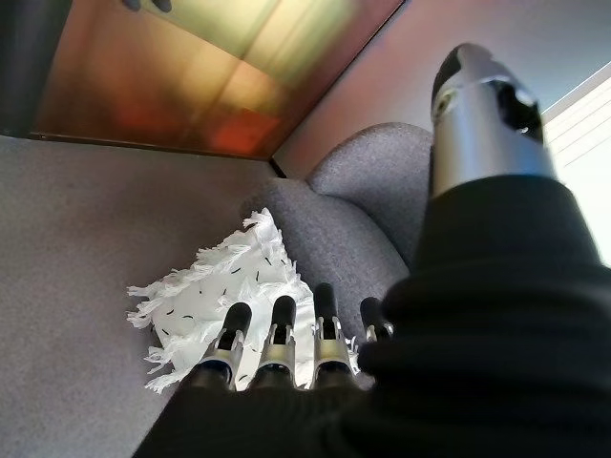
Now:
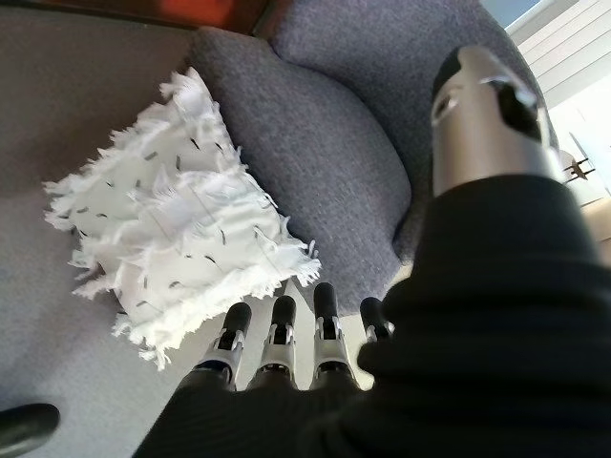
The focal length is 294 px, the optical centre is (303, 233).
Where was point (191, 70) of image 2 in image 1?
[264, 209]
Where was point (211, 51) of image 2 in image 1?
[275, 194]
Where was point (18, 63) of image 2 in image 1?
[111, 191]
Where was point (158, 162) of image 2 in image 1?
[243, 276]
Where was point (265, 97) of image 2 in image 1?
[312, 225]
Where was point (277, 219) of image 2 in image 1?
hidden
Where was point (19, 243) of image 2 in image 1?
[107, 341]
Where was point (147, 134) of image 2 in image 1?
[234, 254]
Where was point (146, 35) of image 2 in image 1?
[198, 165]
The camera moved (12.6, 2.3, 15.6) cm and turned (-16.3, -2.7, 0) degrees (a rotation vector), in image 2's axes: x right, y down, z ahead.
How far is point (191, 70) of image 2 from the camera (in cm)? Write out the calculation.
Match in image 1: (264, 209)
Lens distortion: small
Corrected for the turn = (264, 209) rotated by (16.3, 2.7, 0) degrees = (276, 121)
Shift in x = 276 - 191 = 85 px
Pixels from centre = 276 - 303 = -27 px
Depth = (focal length * move right - pixels from centre * move ahead) / shift = (294 * 12.6 - (-27) * 15.6) / 85 = (3704.4 - (-421.2)) / 85 = 4125.6 / 85 = 48.5 cm
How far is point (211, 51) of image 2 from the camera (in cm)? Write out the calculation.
Match in image 1: (275, 194)
Lens distortion: small
Corrected for the turn = (275, 194) rotated by (16.3, 2.7, 0) degrees = (287, 103)
Shift in x = 287 - 211 = 76 px
Pixels from centre = 287 - 303 = -16 px
Depth = (focal length * move right - pixels from centre * move ahead) / shift = (294 * 12.6 - (-16) * 15.6) / 76 = (3704.4 - (-249.6)) / 76 = 3954 / 76 = 52.0 cm
